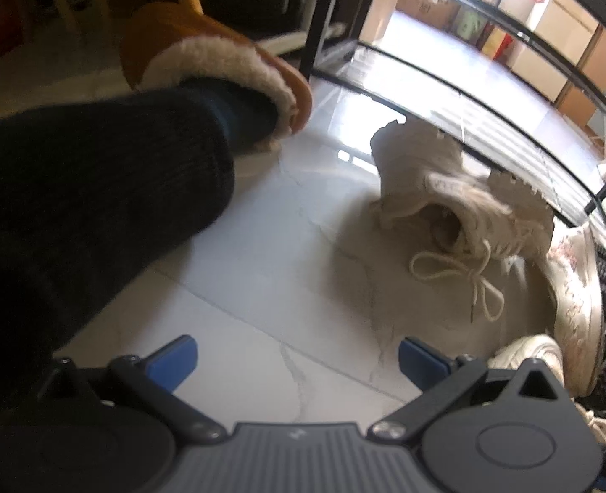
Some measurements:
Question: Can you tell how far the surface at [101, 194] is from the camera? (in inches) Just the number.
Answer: 5.2

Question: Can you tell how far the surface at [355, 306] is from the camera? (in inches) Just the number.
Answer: 10.3

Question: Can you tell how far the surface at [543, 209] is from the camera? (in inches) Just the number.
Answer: 11.3

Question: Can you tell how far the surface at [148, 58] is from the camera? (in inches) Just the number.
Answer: 10.3

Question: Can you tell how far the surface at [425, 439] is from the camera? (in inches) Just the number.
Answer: 2.1

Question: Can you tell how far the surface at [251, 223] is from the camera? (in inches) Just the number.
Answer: 11.3

